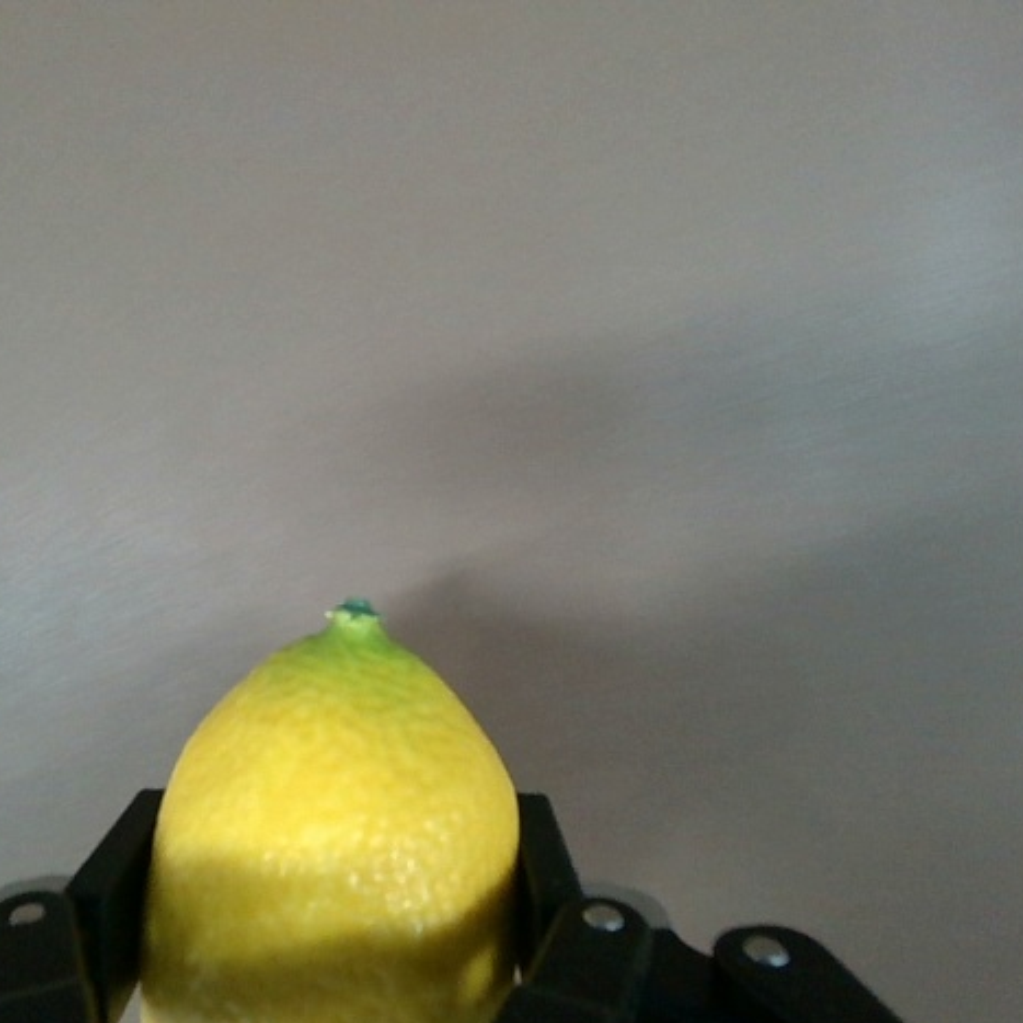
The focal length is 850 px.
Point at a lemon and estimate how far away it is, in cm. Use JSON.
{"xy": [336, 837], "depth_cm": 11.3}
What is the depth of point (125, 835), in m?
0.141
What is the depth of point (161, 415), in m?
0.203
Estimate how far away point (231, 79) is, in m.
0.199
